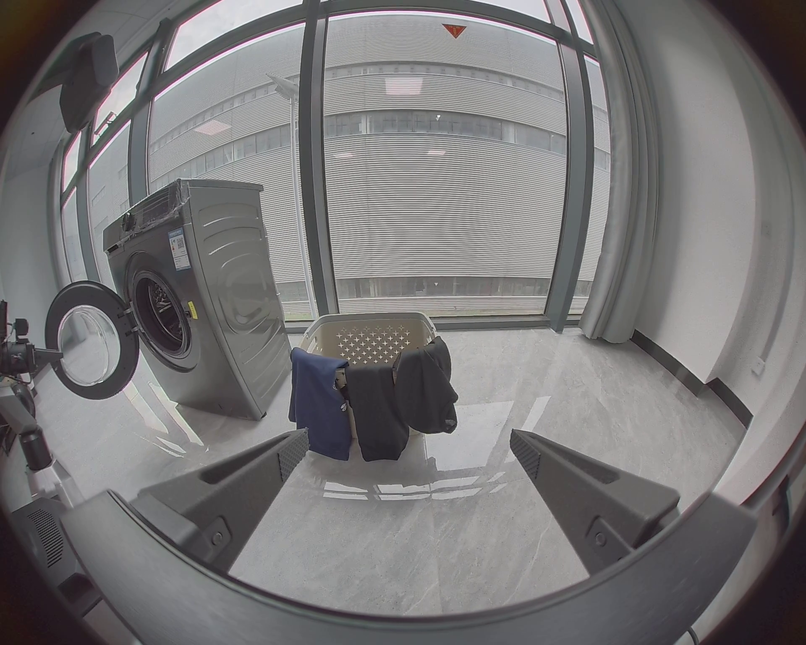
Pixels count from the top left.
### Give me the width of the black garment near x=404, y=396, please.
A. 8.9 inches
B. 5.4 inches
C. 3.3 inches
B

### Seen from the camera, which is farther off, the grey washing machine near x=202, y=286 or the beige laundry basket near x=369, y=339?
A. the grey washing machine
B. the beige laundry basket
B

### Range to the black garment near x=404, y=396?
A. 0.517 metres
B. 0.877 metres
A

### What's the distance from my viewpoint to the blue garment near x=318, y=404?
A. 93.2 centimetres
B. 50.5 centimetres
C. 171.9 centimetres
B

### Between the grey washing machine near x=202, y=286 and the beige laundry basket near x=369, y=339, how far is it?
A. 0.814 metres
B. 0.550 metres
B

